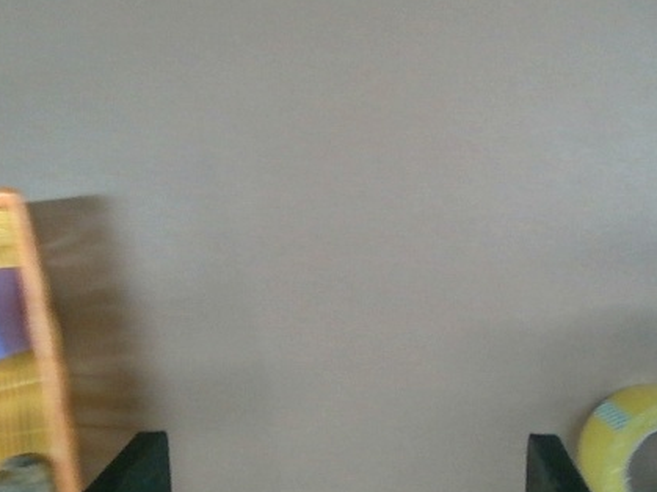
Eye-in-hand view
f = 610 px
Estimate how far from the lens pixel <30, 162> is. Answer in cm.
47.9 cm.
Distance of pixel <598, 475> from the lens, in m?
0.411 m.
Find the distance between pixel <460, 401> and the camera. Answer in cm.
45.6 cm.
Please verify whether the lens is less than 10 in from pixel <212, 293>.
No.
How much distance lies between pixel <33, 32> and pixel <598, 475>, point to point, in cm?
52.8 cm.
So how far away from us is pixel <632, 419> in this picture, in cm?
40.4 cm.
